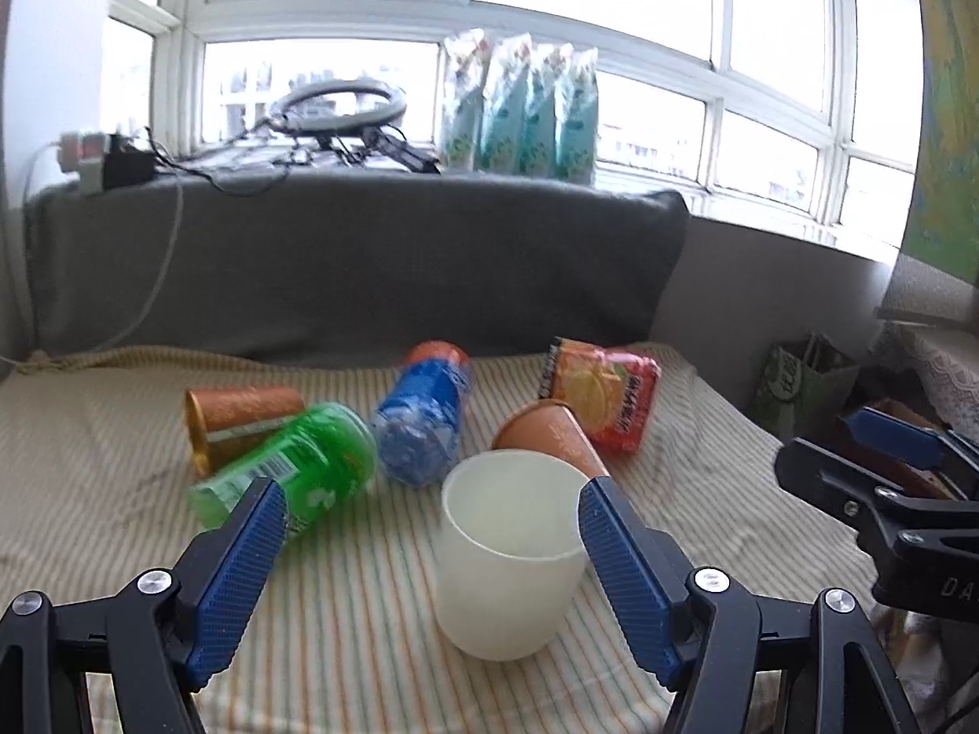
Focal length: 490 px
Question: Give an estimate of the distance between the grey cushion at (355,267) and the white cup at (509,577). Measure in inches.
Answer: Just about 16 inches.

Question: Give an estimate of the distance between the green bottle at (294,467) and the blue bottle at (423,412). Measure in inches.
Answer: Just about 4 inches.

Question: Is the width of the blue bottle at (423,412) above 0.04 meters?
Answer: Yes.

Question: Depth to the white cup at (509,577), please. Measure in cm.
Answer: It's about 19 centimeters away.

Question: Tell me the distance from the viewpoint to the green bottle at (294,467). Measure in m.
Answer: Roughly 0.28 meters.

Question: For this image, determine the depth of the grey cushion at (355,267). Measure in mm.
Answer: Maybe 516 millimeters.

